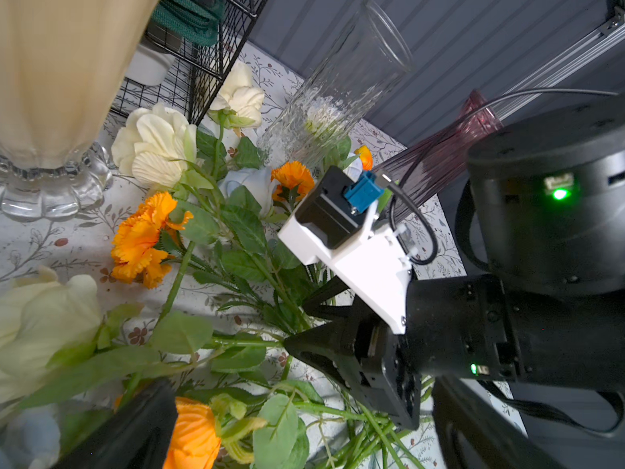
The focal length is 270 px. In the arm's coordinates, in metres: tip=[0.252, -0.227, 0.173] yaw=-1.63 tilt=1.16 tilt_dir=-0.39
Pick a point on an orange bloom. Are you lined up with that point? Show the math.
Orange bloom: pixel (195, 442)
Spot straight below the gripper: (197, 405)
Gap right in the picture: about 0.000 m
Gap up in the picture: about -0.018 m
Picture right, in the arm's axes = (cos(yaw), sin(yaw)) = (cos(-1.63), sin(-1.63)) = (-0.059, -0.998)
Picture up, in the arm's axes = (-sin(yaw), cos(yaw)) = (0.998, -0.059)
Move = gap right * picture right + gap up * picture up = 0.000 * (-0.059, -0.998) + (-0.018) * (0.998, -0.059) = (-0.018, 0.001) m
Target = tip + move = (0.252, -0.227) + (-0.018, 0.001) = (0.234, -0.226) m
Distance to move = sqrt((-0.018)^2 + 0.001^2) = 0.018 m
Lined up (within 0.02 m)? 0.018 < 0.02, so yes
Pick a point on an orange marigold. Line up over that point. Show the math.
Orange marigold: pixel (137, 257)
Spot straight below the gripper: (197, 405)
Gap right in the picture: about -0.057 m
Gap up in the picture: about 0.088 m
Picture right, in the arm's axes = (cos(yaw), sin(yaw)) = (cos(-1.63), sin(-1.63)) = (-0.059, -0.998)
Picture up, in the arm's axes = (-sin(yaw), cos(yaw)) = (0.998, -0.059)
Move = gap right * picture right + gap up * picture up = -0.057 * (-0.059, -0.998) + 0.088 * (0.998, -0.059) = (0.091, 0.052) m
Target = tip + move = (0.252, -0.227) + (0.091, 0.052) = (0.343, -0.175) m
Distance to move = sqrt(0.091^2 + 0.052^2) = 0.105 m
Lined up before the move (within 0.02 m)? 0.105 >= 0.02, so no
